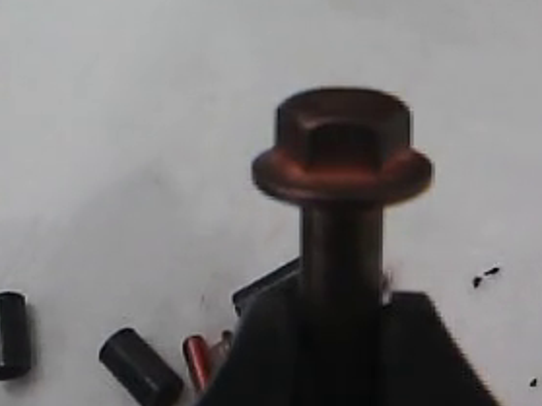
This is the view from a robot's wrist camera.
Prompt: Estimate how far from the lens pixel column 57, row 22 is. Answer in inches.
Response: ~19.9 in

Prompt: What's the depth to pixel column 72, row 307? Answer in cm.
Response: ~43.5 cm

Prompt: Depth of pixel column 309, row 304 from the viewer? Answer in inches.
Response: ~4.0 in

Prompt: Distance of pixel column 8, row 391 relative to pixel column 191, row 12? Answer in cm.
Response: ~19.3 cm

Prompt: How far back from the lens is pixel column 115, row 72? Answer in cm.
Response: ~47.7 cm

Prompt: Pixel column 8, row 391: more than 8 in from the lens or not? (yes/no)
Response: yes

